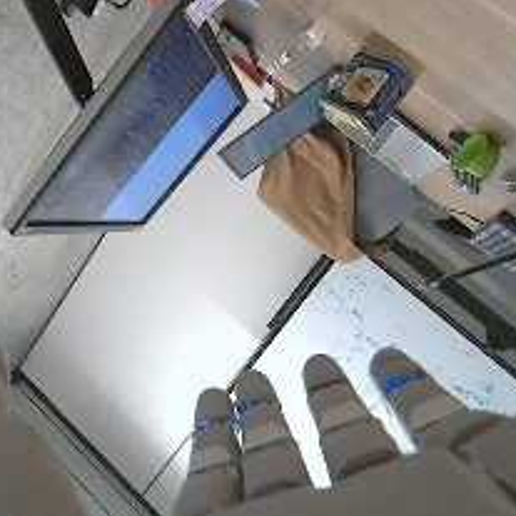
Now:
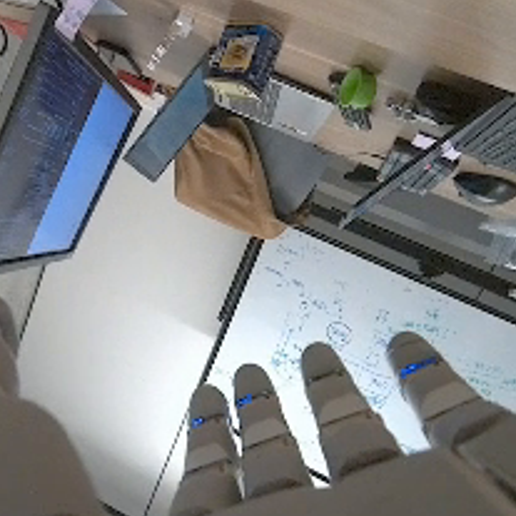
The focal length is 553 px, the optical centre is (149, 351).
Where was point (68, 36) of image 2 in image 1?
[196, 23]
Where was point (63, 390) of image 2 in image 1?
[93, 355]
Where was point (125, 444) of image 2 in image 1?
[143, 421]
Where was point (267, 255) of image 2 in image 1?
[335, 278]
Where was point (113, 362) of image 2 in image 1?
[154, 335]
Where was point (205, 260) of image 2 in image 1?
[270, 263]
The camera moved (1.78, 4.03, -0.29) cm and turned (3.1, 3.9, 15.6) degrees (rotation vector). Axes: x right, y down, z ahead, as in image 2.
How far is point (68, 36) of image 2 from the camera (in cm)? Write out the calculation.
Same point in image 1: (196, 23)
Lens distortion: small, but non-square pixels can throw off triangulation
Depth by eye ≈ 75.8 cm
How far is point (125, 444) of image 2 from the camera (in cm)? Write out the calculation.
Same point in image 1: (143, 421)
Lens distortion: small, but non-square pixels can throw off triangulation
Depth by eye ≈ 255.0 cm
